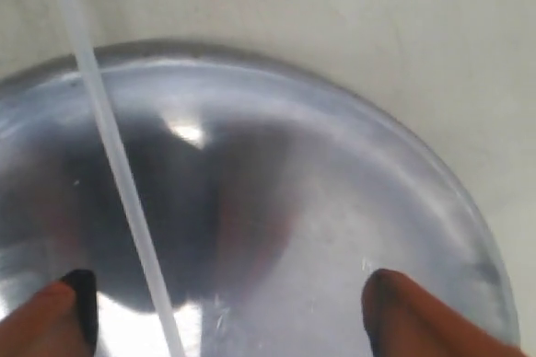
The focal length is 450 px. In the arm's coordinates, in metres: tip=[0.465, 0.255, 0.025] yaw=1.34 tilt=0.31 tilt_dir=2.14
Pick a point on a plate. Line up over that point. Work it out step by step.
Plate: at (361, 166)
Spot straight below the gripper: (215, 264)
Gap right in the picture ≈ 0.050 m
Gap up in the picture ≈ 0.033 m
Picture right, in the arm's axes = (cos(yaw), sin(yaw)) = (cos(1.34), sin(1.34)) = (0.229, 0.973)
Picture up, in the arm's axes = (-sin(yaw), cos(yaw)) = (-0.973, 0.229)
Move = gap right * picture right + gap up * picture up = 0.050 * (0.229, 0.973) + 0.033 * (-0.973, 0.229) = (-0.021, 0.056) m
Goal = tip + move = (0.465, 0.255) + (-0.021, 0.056) = (0.444, 0.311) m
Length of the move = sqrt((-0.021)^2 + 0.056^2) = 0.060 m
Lined up before the move (within 0.02 m)? 0.060 >= 0.02, so no
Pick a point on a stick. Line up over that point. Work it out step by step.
Stick: at (126, 203)
Spot straight below the gripper: (215, 264)
Gap right in the picture ≈ -0.029 m
Gap up in the picture ≈ 0.021 m
Picture right, in the arm's axes = (cos(yaw), sin(yaw)) = (cos(1.34), sin(1.34)) = (0.229, 0.973)
Picture up, in the arm's axes = (-sin(yaw), cos(yaw)) = (-0.973, 0.229)
Move = gap right * picture right + gap up * picture up = -0.029 * (0.229, 0.973) + 0.021 * (-0.973, 0.229) = (-0.027, -0.023) m
Goal = tip + move = (0.465, 0.255) + (-0.027, -0.023) = (0.438, 0.232) m
Length of the move = sqrt((-0.027)^2 + (-0.023)^2) = 0.035 m
Lined up before the move (within 0.02 m)? 0.035 >= 0.02, so no
